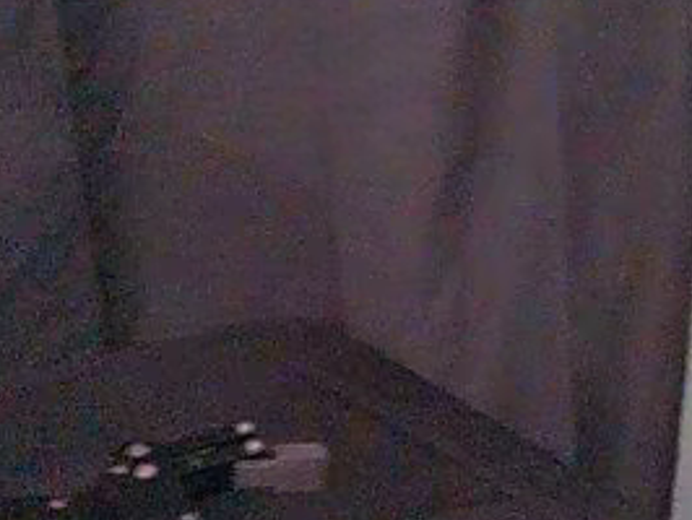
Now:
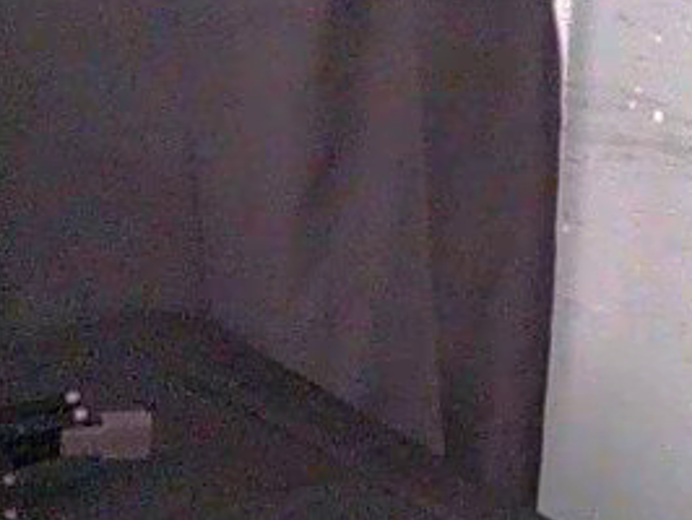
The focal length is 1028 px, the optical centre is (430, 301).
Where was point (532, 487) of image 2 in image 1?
[665, 504]
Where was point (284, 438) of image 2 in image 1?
[429, 455]
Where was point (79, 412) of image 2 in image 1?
[251, 445]
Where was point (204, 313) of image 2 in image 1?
[334, 320]
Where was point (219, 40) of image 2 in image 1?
[355, 44]
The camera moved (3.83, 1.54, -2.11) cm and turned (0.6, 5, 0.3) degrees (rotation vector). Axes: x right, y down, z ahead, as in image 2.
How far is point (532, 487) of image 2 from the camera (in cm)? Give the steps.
Same point in image 1: (665, 504)
Lens distortion: small
With the camera's turn undone = (665, 504) rotated by (-0.6, -5, -0.3) degrees = (574, 511)
Parallax in x = 574 - 532 = 42 px
Pixels from centre = 574 - 430 = 144 px
Depth = (focal length × move right - pixels from centre × move ahead) / parallax = (1028 × 3.83 - 144 × (-2.11)) / 42 = (3937.24 - (-303.84)) / 42 = 4241.08 / 42 = 101.0 cm
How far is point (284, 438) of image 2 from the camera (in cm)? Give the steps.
Same point in image 1: (429, 455)
Lens distortion: small
With the camera's turn undone = (429, 455) rotated by (-0.6, -5, -0.3) degrees = (340, 467)
Parallax in x = 340 - 284 = 56 px
Pixels from centre = 340 - 430 = -90 px
Depth = (focal length × move right - pixels from centre × move ahead) / parallax = (1028 × 3.83 - (-90) × (-2.11)) / 56 = (3937.24 - 189.9) / 56 = 3747.34 / 56 = 66.9 cm
